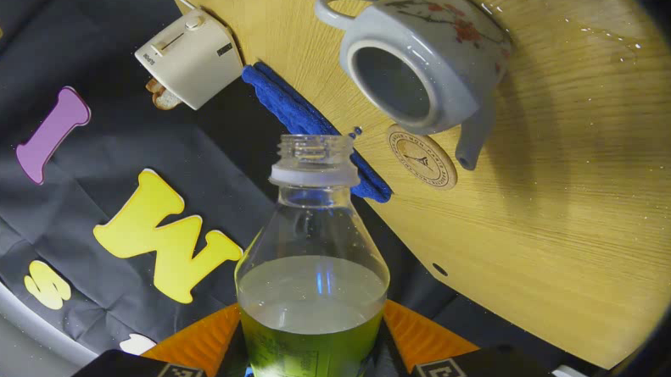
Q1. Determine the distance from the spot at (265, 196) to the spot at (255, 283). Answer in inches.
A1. 20.2 inches.

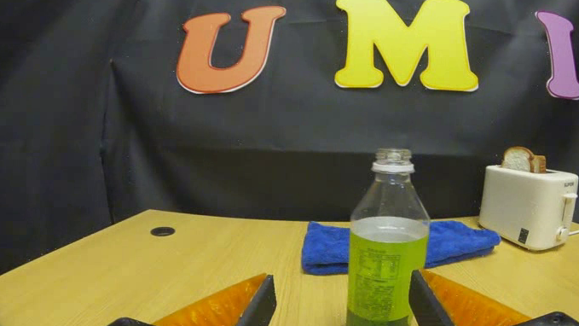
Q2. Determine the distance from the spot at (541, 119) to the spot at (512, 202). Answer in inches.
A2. 12.0 inches.

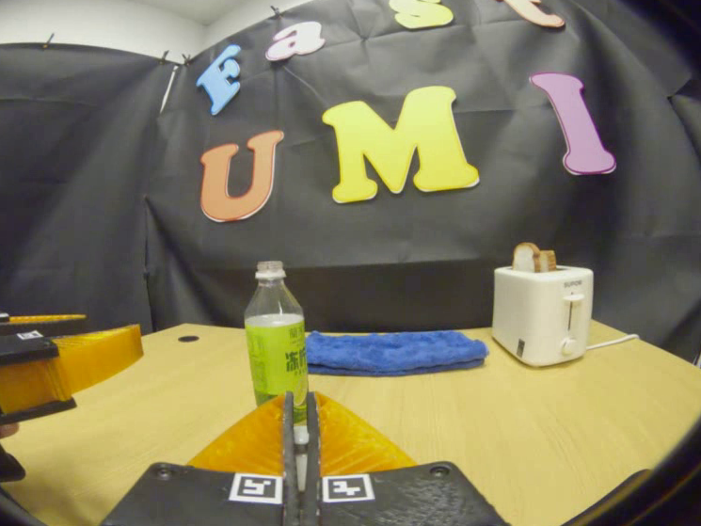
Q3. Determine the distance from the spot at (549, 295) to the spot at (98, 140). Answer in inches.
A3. 55.5 inches.

